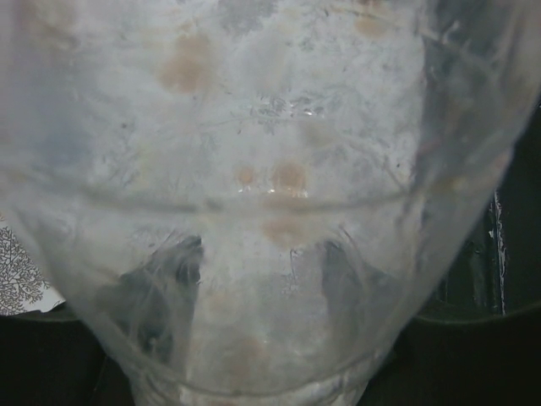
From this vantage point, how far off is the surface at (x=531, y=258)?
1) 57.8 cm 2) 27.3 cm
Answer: 2
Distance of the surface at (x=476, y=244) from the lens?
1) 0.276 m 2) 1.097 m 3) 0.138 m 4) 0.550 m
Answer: 1
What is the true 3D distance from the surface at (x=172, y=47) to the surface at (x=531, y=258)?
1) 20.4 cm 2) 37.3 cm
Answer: 2
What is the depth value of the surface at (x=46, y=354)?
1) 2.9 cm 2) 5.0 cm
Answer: 2
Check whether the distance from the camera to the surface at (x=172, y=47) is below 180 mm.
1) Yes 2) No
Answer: 2
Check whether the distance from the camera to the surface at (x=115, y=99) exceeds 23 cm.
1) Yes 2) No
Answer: 1
